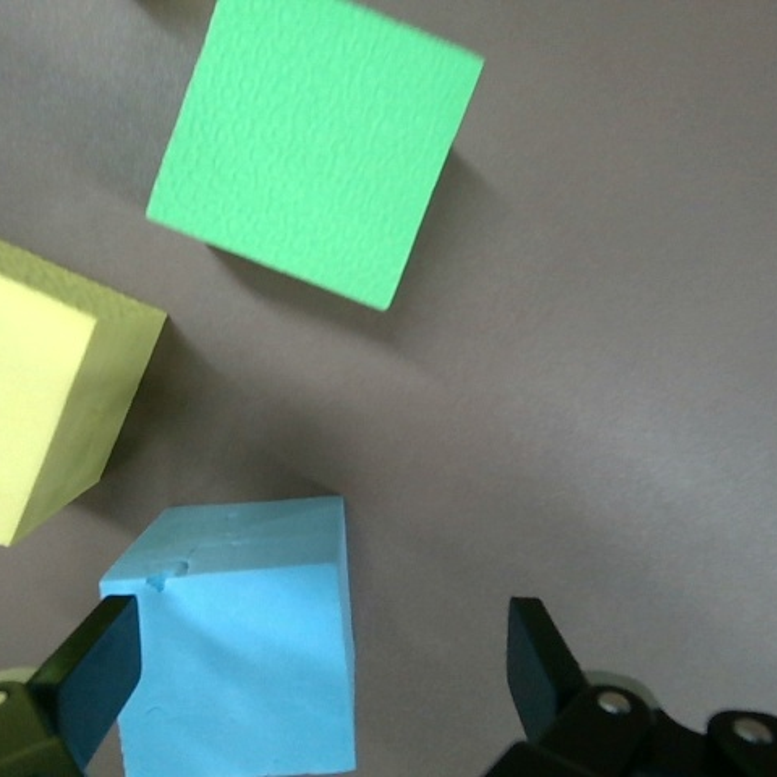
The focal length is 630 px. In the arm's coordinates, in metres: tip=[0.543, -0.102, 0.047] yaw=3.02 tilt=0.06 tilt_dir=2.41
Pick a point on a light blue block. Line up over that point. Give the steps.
Light blue block: at (245, 695)
Where the gripper would land: (323, 632)
Error right in the image ≈ -0.021 m
Error up in the image ≈ -0.014 m
Image right, in the arm's axes = (cos(yaw), sin(yaw)) = (cos(3.02), sin(3.02)) = (-0.993, 0.121)
Image up, in the arm's axes = (-sin(yaw), cos(yaw)) = (-0.121, -0.993)
Move = error right · image right + error up · image up = -0.021 · (-0.993, 0.121) + (-0.014) · (-0.121, -0.993) = (0.023, 0.011) m
Goal = tip + move = (0.543, -0.102) + (0.023, 0.011) = (0.566, -0.091) m
Length of the move = √(0.023² + 0.011²) = 0.025 m
Lined up before moving (within 0.02 m)? 0.025 ≥ 0.02, so no
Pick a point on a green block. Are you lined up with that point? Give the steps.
Green block: at (322, 109)
Where the gripper would land: (323, 632)
Error right in the image ≈ 0.003 m
Error up in the image ≈ 0.128 m
Image right, in the arm's axes = (cos(yaw), sin(yaw)) = (cos(3.02), sin(3.02)) = (-0.993, 0.121)
Image up, in the arm's axes = (-sin(yaw), cos(yaw)) = (-0.121, -0.993)
Move = error right · image right + error up · image up = 0.003 · (-0.993, 0.121) + 0.128 · (-0.121, -0.993) = (-0.018, -0.127) m
Goal = tip + move = (0.543, -0.102) + (-0.018, -0.127) = (0.525, -0.229) m
Length of the move = √((-0.018)² + (-0.127)²) = 0.128 m
Lined up (within 0.02 m)? 0.128 ≥ 0.02, so no
